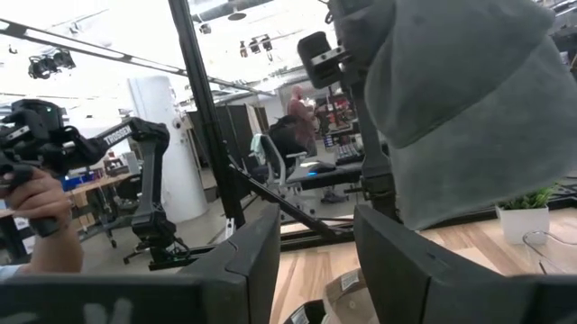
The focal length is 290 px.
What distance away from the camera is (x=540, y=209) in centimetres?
47.6

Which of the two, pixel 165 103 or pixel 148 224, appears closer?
pixel 148 224

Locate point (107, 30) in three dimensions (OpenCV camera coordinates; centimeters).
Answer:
(-219.7, -161.1, 349.1)

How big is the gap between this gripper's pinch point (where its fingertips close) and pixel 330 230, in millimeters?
617

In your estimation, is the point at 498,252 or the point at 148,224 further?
the point at 148,224

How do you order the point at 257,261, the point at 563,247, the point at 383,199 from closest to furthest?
the point at 257,261, the point at 563,247, the point at 383,199

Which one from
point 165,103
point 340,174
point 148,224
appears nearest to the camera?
point 148,224

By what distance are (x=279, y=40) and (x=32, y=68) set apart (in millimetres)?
3345

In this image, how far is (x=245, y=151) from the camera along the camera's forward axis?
3.99m

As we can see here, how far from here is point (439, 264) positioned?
2.44 inches

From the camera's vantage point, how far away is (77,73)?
399.4cm

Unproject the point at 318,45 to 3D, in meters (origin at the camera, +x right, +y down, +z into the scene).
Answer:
(0.035, -0.141, 0.348)

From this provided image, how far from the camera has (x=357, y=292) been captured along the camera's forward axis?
1.303 feet

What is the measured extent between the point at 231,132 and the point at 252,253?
13.127 ft

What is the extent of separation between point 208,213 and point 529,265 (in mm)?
4461

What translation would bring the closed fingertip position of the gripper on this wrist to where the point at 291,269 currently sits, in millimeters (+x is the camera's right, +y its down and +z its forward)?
(-6, 209, 514)

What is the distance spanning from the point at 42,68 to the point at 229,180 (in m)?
4.52

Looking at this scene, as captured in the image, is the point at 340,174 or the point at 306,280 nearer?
the point at 306,280

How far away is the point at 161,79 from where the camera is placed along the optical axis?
4.11 meters

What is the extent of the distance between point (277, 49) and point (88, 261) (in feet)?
12.93

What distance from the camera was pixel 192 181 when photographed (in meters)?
4.31

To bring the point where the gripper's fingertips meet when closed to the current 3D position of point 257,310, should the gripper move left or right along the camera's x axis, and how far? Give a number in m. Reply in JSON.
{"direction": "left", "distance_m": 0.018}

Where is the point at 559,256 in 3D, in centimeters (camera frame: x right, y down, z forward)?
(42.3, 14.7, 45.3)

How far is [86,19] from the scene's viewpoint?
10.856 ft

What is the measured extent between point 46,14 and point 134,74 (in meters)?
1.08

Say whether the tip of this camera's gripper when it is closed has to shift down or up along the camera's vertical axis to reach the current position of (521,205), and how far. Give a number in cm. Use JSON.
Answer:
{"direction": "down", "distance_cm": 5.3}

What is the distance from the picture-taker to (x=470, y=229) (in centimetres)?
59.9
